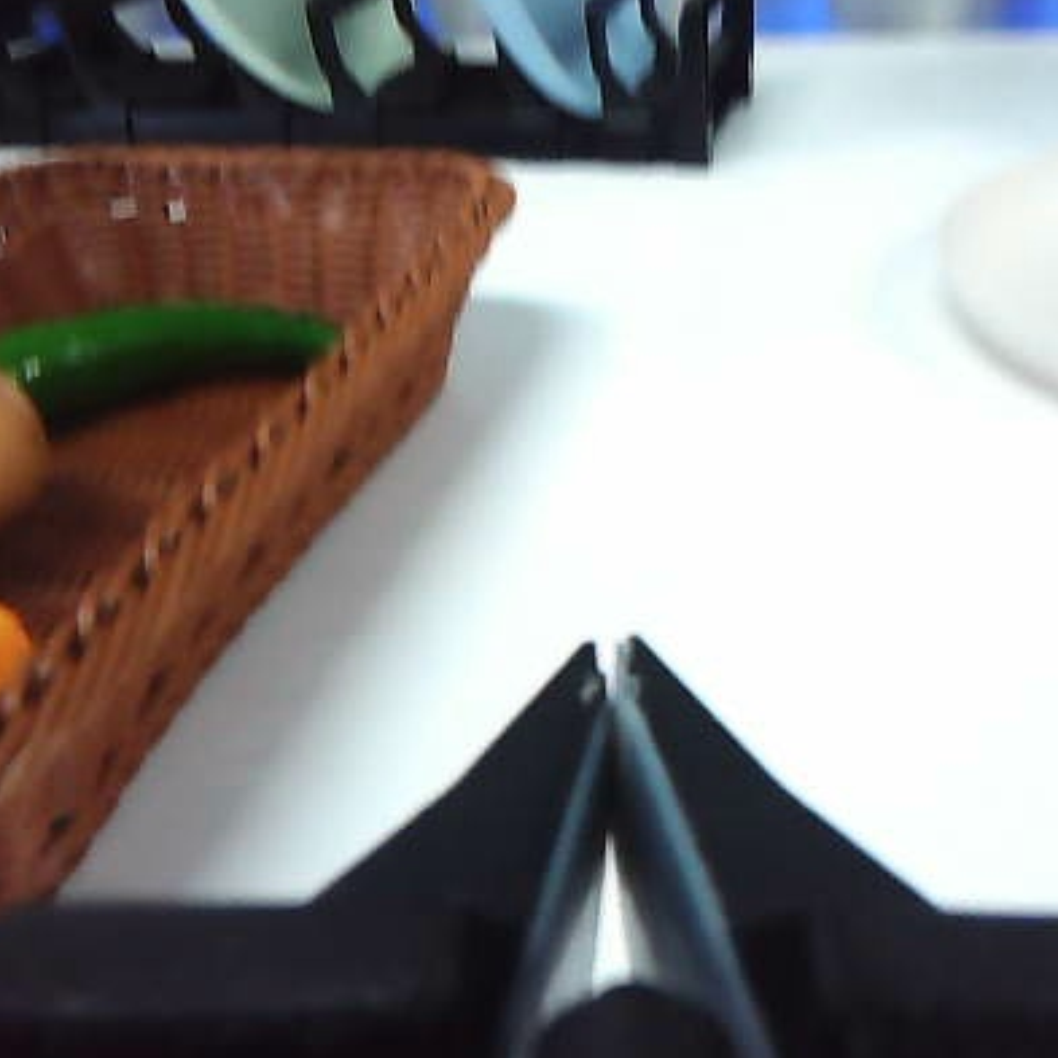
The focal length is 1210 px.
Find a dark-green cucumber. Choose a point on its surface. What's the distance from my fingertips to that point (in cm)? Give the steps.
Where the fingertips would meet: pixel (612, 671), depth ≈ 13.4 cm
Dark-green cucumber: pixel (103, 359), depth ≈ 36.7 cm
Ahead = object depth − fingertip depth = 36.7 − 13.4 = 23.3 cm
Right of the fingertips ≈ -15.3 cm
Down from the fingertips ≈ -4.9 cm
Total distance = √(ahead² + right² + down²) = √(23.3² + (-15.3)² + (-4.9)²) = 28.3 cm
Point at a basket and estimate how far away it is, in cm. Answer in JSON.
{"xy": [181, 502], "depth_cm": 25.0}
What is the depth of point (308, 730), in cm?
28.4
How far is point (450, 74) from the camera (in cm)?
68.6
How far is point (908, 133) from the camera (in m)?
0.603
